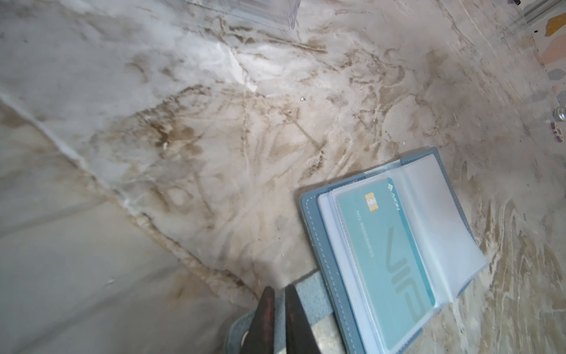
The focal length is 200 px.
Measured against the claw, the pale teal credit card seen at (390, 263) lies right.
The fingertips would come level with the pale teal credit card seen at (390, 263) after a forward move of 3 cm.
